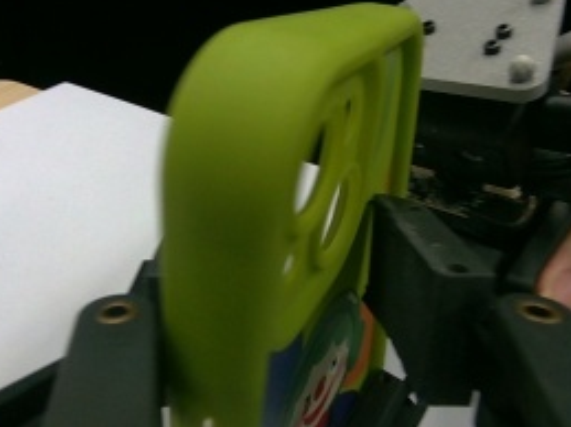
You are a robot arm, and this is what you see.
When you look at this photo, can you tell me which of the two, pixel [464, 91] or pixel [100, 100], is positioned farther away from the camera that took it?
Pixel [100, 100].

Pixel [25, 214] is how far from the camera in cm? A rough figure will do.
About 34 cm.

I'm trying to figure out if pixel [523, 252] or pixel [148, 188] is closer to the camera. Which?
Pixel [523, 252].

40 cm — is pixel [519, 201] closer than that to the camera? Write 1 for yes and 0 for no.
1

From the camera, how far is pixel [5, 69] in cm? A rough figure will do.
About 125 cm.

